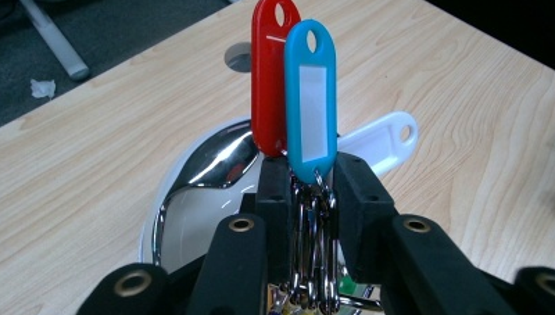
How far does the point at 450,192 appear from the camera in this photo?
267 millimetres

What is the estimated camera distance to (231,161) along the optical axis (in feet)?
0.467

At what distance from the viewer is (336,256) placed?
0.089 meters

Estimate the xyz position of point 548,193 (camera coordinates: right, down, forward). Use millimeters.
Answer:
(249, 33, 270)

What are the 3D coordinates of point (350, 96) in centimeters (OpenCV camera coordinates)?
(7.7, -6.5, 31.9)

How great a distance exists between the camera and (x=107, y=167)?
0.270 m

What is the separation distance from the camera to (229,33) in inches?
14.17

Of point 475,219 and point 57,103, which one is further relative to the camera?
point 57,103

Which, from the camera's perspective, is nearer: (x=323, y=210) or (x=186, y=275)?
(x=186, y=275)

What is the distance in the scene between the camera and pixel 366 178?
0.287ft

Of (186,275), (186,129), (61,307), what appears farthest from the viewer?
(186,129)

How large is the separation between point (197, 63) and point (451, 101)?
0.279 meters

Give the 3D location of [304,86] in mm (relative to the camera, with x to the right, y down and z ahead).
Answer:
(8, -22, 94)

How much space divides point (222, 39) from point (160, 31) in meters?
1.106

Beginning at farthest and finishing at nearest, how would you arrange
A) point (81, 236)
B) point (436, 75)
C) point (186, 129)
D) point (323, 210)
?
point (436, 75) > point (186, 129) > point (81, 236) > point (323, 210)

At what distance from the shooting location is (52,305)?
0.215 meters

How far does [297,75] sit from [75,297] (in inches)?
9.25

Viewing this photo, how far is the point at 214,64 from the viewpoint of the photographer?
0.335 m

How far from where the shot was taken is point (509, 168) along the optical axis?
0.282 m

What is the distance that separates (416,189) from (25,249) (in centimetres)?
32.5

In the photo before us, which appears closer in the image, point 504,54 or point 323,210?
point 323,210

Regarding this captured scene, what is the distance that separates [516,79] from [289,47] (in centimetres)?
37.3

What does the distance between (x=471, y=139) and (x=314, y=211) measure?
275 millimetres
